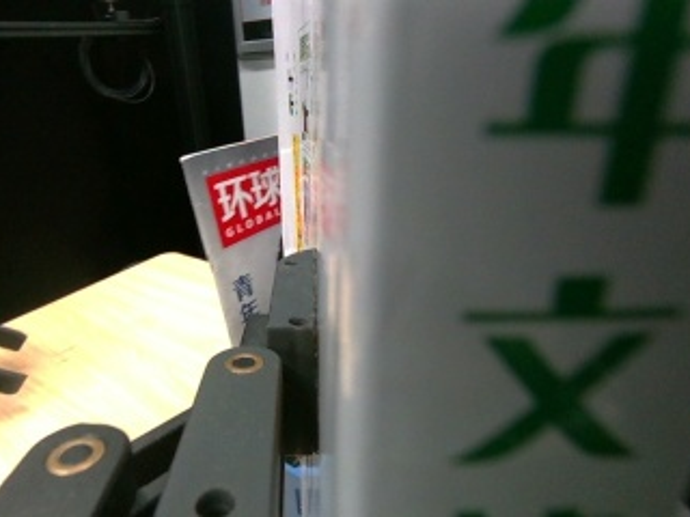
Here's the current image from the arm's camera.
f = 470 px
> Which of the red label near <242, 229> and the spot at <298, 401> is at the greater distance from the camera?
red label near <242, 229>
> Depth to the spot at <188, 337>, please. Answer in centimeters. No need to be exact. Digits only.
60
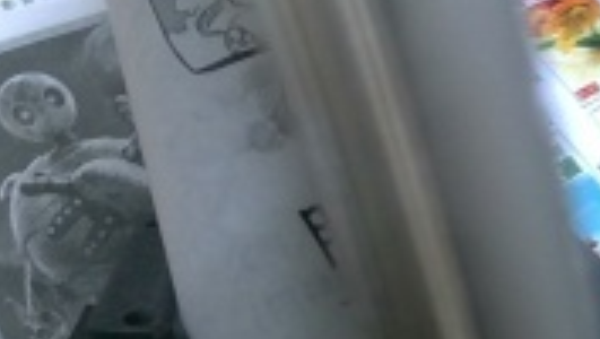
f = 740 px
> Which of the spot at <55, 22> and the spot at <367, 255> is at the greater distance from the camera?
spot at <55, 22>
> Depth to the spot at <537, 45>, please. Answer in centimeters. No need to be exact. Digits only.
15
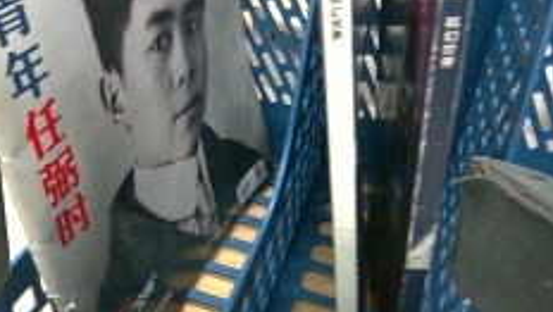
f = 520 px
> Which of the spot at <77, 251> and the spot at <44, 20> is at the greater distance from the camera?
spot at <77, 251>
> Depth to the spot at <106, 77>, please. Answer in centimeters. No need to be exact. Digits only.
19
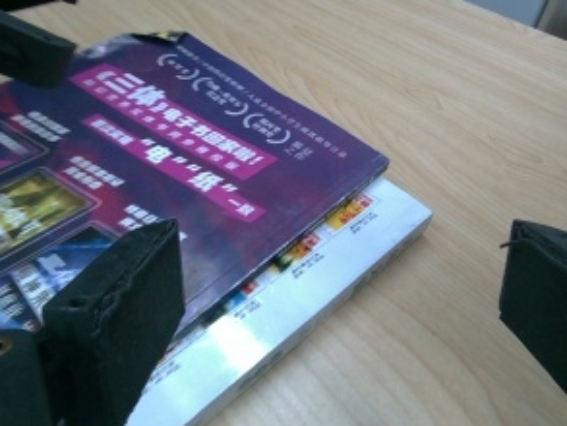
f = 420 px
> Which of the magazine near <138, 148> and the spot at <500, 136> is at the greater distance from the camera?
spot at <500, 136>
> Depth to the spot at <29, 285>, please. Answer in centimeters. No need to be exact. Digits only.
16
